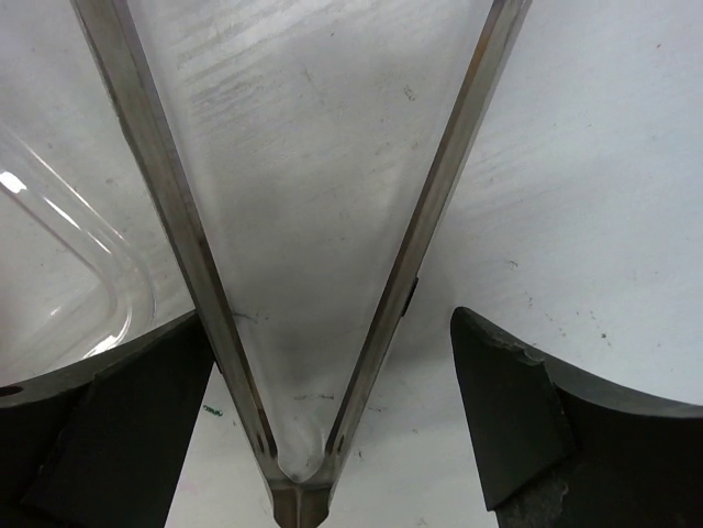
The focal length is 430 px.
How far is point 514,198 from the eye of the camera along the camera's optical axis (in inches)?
5.41

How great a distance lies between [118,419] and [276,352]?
0.073m

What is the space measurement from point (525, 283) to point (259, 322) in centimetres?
9.5

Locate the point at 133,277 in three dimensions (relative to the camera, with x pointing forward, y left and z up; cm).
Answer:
(14.2, 7.3, -0.2)

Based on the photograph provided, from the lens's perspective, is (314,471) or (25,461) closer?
(25,461)

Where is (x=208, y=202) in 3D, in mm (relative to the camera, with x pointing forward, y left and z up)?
(133, 45, 21)

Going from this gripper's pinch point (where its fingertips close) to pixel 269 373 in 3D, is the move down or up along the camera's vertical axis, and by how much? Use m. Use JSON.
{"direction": "down", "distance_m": 0.022}

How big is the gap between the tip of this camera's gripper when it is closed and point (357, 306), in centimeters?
0.9

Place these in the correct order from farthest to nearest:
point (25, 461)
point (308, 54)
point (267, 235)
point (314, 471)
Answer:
point (314, 471), point (267, 235), point (308, 54), point (25, 461)

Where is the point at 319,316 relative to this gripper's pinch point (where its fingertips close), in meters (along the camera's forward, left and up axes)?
(0.003, 0.005, 0.000)

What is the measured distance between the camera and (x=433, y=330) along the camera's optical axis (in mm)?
158

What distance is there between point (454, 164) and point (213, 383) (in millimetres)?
117

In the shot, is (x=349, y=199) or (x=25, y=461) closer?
(x=25, y=461)

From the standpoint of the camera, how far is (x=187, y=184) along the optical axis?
0.428 ft

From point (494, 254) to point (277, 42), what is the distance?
9.4 centimetres

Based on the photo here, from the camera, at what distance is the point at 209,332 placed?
142 millimetres

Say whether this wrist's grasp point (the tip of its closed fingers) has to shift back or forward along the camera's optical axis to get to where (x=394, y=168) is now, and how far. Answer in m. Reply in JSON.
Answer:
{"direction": "back", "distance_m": 0.018}

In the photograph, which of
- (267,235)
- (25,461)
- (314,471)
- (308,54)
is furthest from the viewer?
(314,471)

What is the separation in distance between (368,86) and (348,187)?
1.16 inches

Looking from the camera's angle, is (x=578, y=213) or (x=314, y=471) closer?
(x=578, y=213)

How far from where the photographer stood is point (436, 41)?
11.7cm

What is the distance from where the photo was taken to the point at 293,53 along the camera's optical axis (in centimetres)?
11.7

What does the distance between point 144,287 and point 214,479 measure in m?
0.094

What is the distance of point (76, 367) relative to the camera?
92 millimetres

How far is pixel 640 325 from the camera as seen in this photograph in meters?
0.161

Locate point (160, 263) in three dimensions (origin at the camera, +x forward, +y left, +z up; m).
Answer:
(0.141, 0.063, 0.002)

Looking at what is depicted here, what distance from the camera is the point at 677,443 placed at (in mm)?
48
